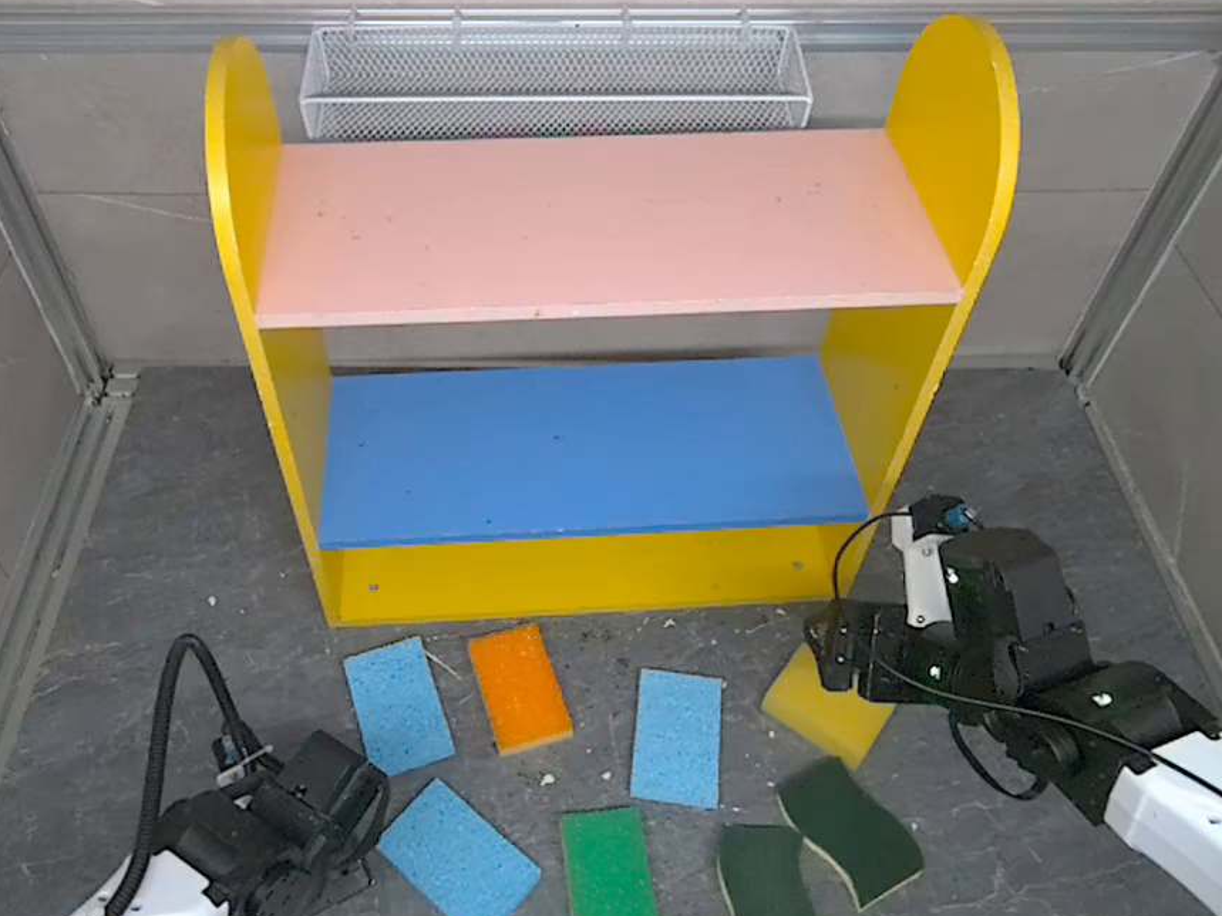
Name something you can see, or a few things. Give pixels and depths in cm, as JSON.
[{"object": "bright green sponge", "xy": [615, 905], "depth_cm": 82.7}, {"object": "orange sponge", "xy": [528, 703], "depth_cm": 94.4}]
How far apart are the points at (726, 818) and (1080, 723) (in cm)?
40.2
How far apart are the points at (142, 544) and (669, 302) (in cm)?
65.5
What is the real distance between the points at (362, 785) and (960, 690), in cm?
39.2
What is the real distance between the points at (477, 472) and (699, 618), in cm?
26.8
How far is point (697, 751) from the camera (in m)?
0.915
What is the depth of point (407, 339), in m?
1.246
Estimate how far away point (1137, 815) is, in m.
0.533
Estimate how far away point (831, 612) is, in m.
0.740
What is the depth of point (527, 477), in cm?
93.7
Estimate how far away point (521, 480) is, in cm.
93.7
